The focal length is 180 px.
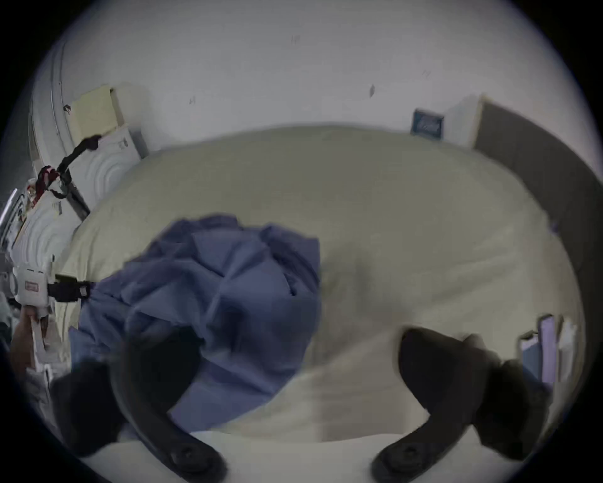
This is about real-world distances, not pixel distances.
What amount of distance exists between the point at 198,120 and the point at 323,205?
1.067 m

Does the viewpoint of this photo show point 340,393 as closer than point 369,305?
Yes

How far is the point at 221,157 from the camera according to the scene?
1.552 feet

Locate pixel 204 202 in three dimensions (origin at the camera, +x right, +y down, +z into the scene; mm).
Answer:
(-188, -75, 309)

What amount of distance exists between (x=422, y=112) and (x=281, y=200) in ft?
2.907

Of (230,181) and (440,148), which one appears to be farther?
(440,148)

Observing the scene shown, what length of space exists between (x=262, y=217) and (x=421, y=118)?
931mm

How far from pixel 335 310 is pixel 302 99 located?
90.3 cm

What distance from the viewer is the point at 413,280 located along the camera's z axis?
17.3 cm

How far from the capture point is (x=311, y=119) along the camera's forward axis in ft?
2.436

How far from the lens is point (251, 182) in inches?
13.22

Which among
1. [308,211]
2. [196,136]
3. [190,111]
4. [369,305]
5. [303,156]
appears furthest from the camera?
[196,136]

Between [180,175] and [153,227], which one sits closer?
[153,227]

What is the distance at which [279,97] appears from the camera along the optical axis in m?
0.677

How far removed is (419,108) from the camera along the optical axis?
22.53 inches

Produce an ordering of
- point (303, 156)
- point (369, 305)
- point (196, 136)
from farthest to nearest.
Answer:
point (196, 136) → point (303, 156) → point (369, 305)

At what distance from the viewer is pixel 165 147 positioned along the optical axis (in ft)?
3.063

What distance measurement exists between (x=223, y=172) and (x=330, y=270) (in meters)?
0.361

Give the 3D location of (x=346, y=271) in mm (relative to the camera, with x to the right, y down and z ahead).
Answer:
(49, 33, 191)

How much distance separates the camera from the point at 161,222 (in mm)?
287

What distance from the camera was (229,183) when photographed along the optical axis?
1.140 ft

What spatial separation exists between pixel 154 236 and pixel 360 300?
1.163 ft

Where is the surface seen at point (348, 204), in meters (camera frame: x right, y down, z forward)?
(0.072, -0.057, 0.263)
